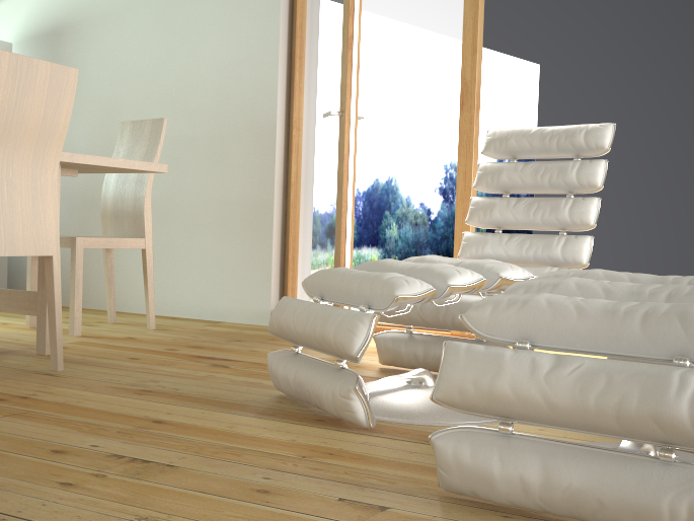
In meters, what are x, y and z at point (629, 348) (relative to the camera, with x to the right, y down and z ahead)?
(0.50, 0.15, 1.61)

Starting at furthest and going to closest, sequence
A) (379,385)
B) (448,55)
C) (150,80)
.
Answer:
1. (448,55)
2. (150,80)
3. (379,385)

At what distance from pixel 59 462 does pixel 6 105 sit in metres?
1.34

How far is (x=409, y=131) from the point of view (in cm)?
2588

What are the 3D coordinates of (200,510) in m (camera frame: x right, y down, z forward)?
(-0.26, 0.44, 1.58)

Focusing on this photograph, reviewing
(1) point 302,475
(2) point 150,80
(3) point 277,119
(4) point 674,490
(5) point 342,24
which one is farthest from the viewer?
(2) point 150,80

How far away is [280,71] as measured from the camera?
15.1 ft

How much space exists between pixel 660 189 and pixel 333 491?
8.77 ft

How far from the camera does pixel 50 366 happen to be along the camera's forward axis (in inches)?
121

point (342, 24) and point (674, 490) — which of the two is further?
point (342, 24)

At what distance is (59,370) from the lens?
2.98 metres

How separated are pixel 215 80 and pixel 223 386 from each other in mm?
2390

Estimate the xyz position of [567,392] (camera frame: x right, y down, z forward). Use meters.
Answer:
(0.37, 0.22, 1.54)

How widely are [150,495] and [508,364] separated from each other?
0.70m

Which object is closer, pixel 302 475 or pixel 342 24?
pixel 302 475

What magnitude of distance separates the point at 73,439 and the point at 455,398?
93 cm

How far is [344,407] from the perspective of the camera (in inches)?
88.8

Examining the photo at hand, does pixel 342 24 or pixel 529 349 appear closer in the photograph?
pixel 529 349

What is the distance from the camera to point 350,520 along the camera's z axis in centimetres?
157

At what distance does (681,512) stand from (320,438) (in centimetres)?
94

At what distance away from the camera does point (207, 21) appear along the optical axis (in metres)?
4.78

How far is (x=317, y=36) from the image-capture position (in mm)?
4281

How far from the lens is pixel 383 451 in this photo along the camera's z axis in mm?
2073
